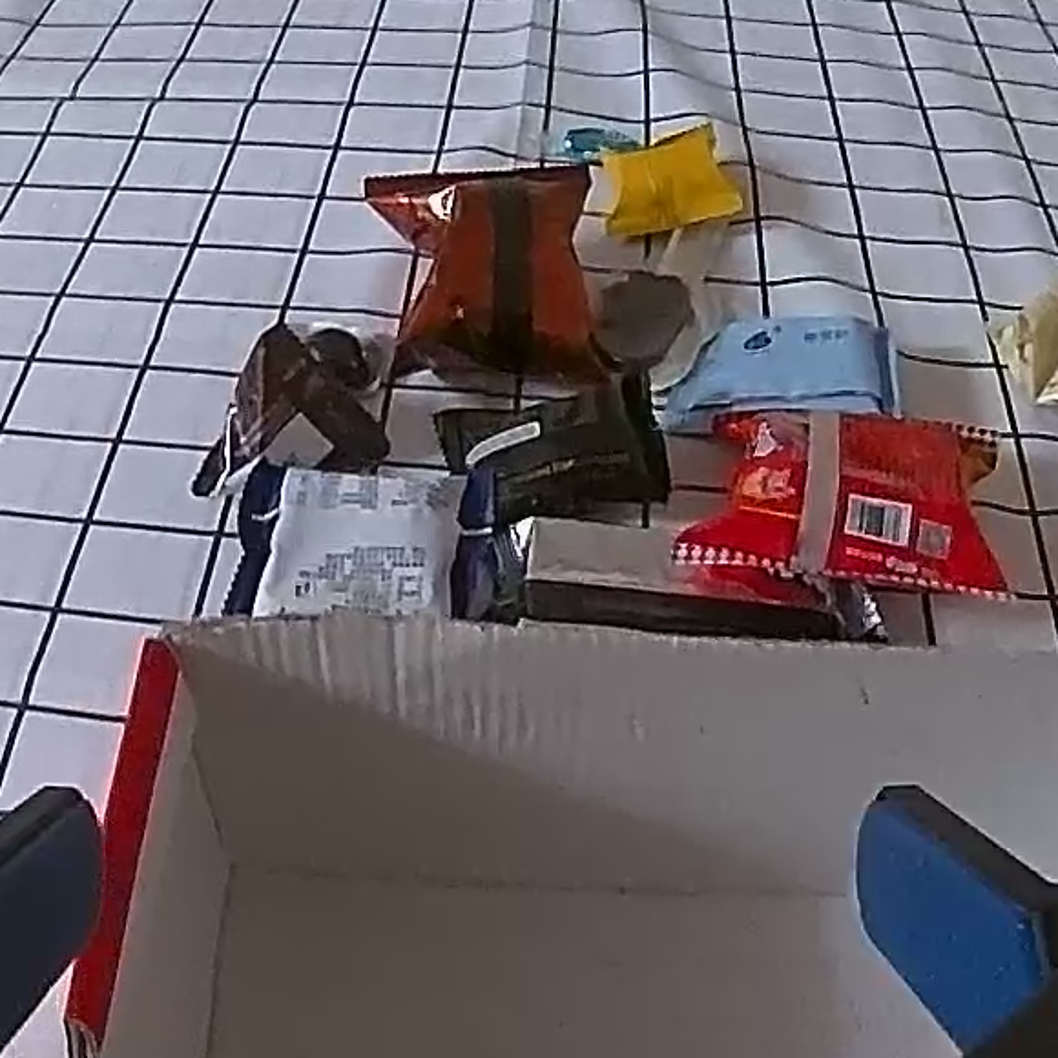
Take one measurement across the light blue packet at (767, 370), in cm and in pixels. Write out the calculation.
Real size ≈ 8.0 cm
Opposite edges: (680, 380), (893, 358)
Size in the image = sqrt((893 - 680)^2 + (380 - 358)^2) = 214 px
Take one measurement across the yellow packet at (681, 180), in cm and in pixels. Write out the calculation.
Real size ≈ 4.8 cm
Opposite edges: (615, 201), (723, 168)
Size in the image = sqrt((723 - 615)^2 + (201 - 168)^2) = 113 px
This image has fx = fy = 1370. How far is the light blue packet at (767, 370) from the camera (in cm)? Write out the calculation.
Distance = focal length * real size / size in the image = 1370 * 8.0 / 214 = 51.2 cm
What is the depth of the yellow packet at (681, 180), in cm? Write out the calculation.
Distance = focal length * real size / size in the image = 1370 * 4.8 / 113 = 58.2 cm
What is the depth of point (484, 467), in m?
0.458
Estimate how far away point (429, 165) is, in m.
0.606
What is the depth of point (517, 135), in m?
0.621
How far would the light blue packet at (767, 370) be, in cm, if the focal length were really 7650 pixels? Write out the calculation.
Distance = focal length * real size / size in the image = 7650 * 8.0 / 214 = 286.0 cm
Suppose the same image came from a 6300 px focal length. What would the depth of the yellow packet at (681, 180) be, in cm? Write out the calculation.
Distance = focal length * real size / size in the image = 6300 * 4.8 / 113 = 267.6 cm
